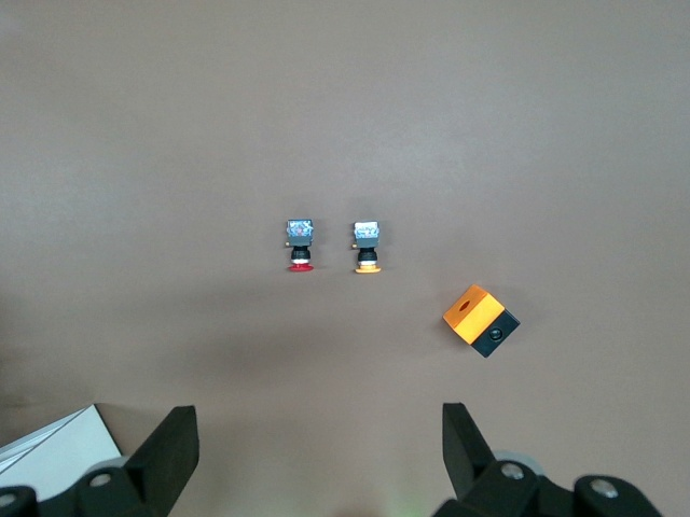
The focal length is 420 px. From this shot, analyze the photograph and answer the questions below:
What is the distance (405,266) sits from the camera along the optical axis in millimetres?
653

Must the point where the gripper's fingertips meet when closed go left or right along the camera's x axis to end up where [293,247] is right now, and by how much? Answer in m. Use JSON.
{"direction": "left", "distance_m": 0.070}

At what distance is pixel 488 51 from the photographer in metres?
0.608

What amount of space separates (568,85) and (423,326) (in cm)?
42.4

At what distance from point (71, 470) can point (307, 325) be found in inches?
15.23

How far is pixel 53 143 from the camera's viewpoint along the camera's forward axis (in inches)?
24.83

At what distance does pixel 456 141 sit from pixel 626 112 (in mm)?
257

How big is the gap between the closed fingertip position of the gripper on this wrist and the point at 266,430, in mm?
582

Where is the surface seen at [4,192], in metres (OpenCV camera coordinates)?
(-0.531, -0.105, 0.640)

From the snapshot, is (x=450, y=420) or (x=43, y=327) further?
(x=43, y=327)

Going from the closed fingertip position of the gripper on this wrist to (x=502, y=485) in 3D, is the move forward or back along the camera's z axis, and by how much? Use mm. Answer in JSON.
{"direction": "back", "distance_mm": 63}

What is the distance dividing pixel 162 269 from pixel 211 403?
0.232 m

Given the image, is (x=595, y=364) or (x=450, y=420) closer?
(x=450, y=420)

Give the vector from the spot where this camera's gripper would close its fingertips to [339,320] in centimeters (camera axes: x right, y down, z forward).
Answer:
(-0.3, 3.6, 50.0)

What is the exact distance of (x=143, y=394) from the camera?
68.1 cm

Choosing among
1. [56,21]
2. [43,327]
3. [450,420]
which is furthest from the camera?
[43,327]

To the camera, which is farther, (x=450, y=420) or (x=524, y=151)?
(x=524, y=151)

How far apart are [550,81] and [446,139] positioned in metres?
0.173

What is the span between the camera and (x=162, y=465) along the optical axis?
0.121 m

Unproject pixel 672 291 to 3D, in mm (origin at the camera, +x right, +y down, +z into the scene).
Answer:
(512, 49, 651)

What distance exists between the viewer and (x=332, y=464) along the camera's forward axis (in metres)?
0.696

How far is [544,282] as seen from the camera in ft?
2.143

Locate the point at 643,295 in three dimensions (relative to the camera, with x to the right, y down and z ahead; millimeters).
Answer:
(467, 56, 653)

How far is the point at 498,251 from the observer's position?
25.51 inches

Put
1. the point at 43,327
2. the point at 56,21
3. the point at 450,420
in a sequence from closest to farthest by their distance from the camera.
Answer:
the point at 450,420, the point at 56,21, the point at 43,327

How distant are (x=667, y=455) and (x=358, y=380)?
1.741 ft

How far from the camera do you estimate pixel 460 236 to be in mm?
645
